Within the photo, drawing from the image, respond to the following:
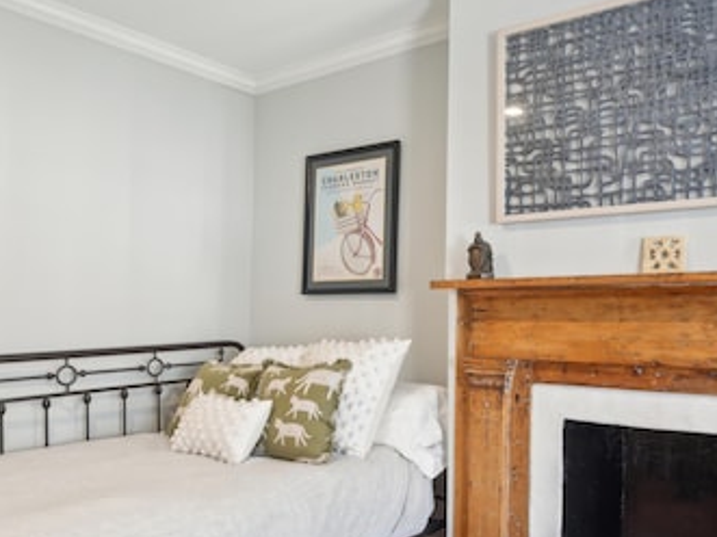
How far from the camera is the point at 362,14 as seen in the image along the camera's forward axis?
2923 mm

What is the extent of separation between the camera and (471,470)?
2356mm

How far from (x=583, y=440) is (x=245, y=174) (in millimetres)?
2340

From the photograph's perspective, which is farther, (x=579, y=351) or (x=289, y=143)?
(x=289, y=143)

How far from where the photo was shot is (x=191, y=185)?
3.43 m

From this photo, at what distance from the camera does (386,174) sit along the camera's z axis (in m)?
3.14

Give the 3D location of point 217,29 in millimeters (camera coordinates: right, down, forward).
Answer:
(-639, -1091, 3114)

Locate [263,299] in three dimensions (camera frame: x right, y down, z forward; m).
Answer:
(-0.52, 0.19, 3.62)

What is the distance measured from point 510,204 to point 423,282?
0.72 m

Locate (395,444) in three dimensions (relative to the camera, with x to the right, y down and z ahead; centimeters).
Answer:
(15, 69, 245)

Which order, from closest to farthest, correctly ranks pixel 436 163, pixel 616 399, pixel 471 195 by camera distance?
1. pixel 616 399
2. pixel 471 195
3. pixel 436 163

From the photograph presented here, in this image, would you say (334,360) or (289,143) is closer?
(334,360)

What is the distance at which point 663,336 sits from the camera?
6.43 ft

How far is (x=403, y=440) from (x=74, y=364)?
1.52 metres

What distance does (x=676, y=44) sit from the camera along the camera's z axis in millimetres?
2038

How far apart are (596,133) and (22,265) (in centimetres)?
230

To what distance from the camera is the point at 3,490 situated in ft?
6.42

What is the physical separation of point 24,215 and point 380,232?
5.02 feet

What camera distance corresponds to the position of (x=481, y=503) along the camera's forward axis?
232cm

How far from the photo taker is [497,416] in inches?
91.0

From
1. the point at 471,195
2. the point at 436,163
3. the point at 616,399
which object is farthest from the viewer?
the point at 436,163

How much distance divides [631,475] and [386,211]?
1589mm

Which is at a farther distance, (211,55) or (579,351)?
(211,55)
